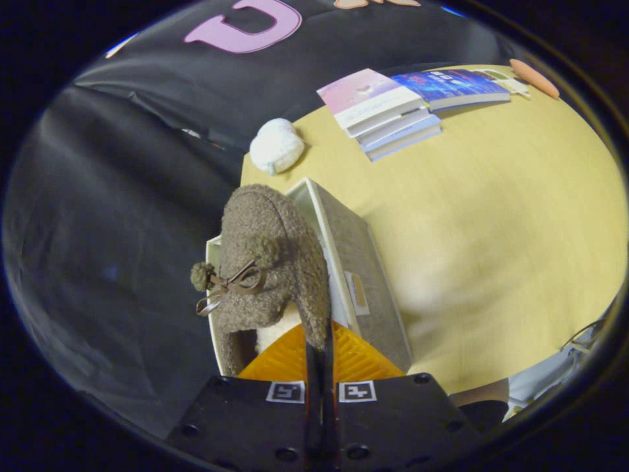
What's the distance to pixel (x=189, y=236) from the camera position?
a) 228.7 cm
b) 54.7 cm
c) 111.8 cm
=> b
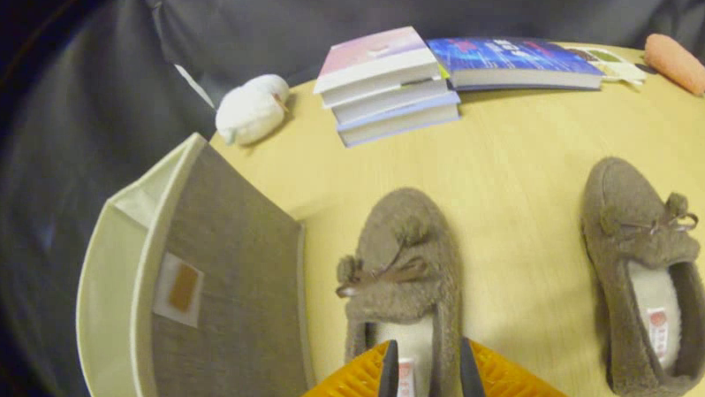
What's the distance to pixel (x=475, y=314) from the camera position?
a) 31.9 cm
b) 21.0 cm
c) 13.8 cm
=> b
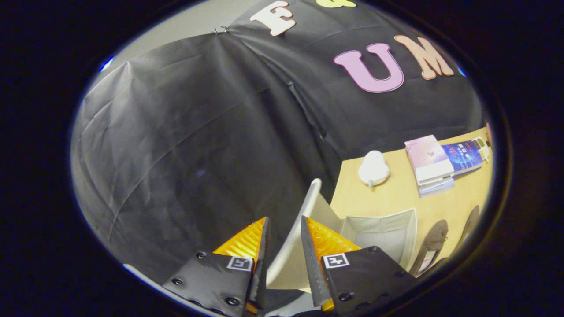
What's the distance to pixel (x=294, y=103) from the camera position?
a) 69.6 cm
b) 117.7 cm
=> a
